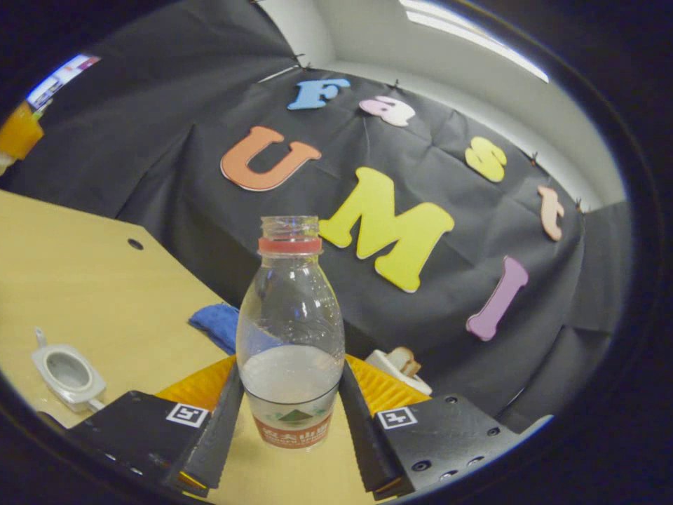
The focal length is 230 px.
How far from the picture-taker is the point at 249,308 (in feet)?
0.343

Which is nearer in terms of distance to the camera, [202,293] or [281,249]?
[281,249]

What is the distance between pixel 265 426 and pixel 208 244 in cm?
68.8

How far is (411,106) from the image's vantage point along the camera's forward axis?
0.844 meters

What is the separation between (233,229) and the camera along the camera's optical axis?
65.3 cm

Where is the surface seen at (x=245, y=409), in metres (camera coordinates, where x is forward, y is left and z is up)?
(0.198, 0.103, -0.224)

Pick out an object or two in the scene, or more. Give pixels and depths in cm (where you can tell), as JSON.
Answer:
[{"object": "white toaster", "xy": [399, 368], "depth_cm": 43.3}, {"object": "water bottle", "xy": [291, 330]}, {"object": "teapot", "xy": [67, 373]}, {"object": "wooden table", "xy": [77, 280]}, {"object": "blue cloth", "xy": [216, 324], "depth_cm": 33.5}]

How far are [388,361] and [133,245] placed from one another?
0.773 meters

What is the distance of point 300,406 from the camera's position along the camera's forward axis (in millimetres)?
94

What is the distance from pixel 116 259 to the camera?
32.7 centimetres

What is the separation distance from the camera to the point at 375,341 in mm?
577

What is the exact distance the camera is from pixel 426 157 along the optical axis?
739mm

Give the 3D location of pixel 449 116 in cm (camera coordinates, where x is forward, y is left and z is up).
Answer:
(82.7, -61.6, 76.8)

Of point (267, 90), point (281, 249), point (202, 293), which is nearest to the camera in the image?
point (281, 249)

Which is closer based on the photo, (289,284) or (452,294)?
(289,284)

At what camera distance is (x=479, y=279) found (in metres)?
0.574

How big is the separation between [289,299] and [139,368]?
0.853ft

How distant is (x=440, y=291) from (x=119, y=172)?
134.2cm
